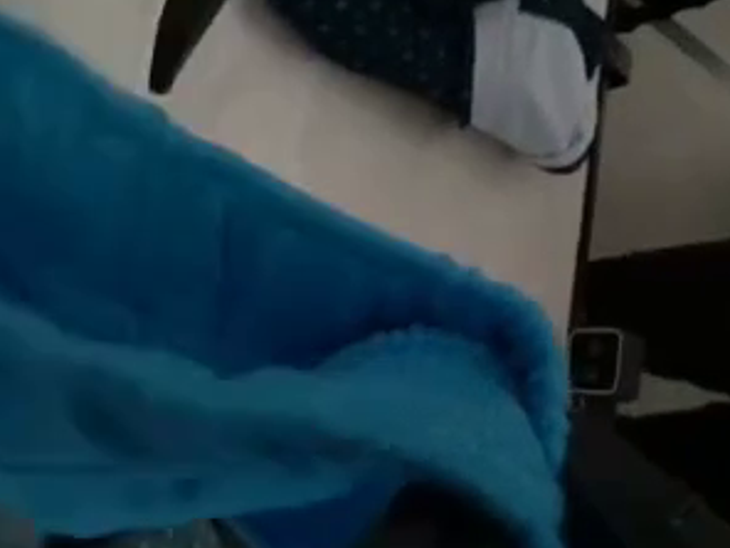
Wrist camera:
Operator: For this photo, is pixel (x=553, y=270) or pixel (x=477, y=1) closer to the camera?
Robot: pixel (x=477, y=1)
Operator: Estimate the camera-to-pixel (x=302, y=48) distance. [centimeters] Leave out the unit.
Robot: 44.4
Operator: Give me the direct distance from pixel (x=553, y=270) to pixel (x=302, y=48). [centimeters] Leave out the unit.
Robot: 22.3
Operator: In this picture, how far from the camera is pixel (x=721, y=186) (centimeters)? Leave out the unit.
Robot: 208.5
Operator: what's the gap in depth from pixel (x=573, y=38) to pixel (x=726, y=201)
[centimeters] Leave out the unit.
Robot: 162.0
